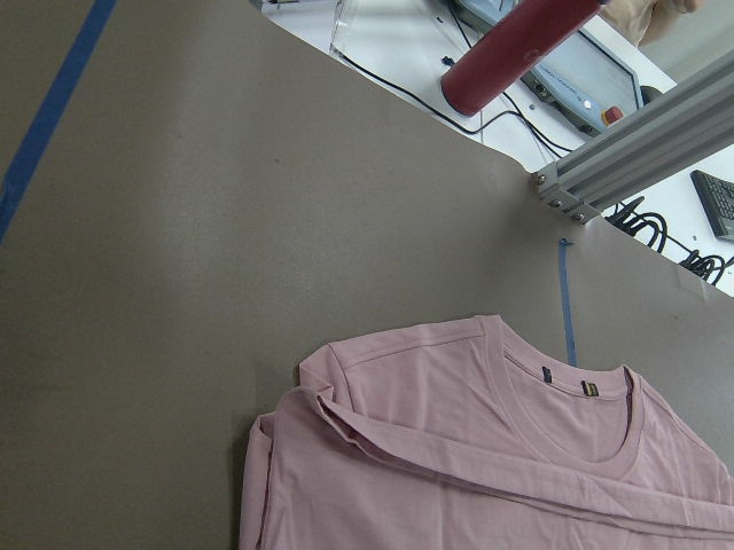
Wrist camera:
The surface at (x=20, y=211) and the surface at (x=591, y=249) are 46.7 centimeters apart.
The surface at (x=543, y=144) and the surface at (x=717, y=198) are 50.2 centimeters apart.
The surface at (x=616, y=257) and the surface at (x=7, y=386) are 52.1 centimeters apart.
The distance from the camera to the surface at (x=319, y=172) comes out to 35.7 centimeters.
From where the picture was taken, the surface at (x=591, y=249) is about 51.9 centimeters away.
The distance between the lens and the surface at (x=7, y=386) is 21.6 centimeters.
The image puts the surface at (x=20, y=211) at a depth of 24.3 centimeters.
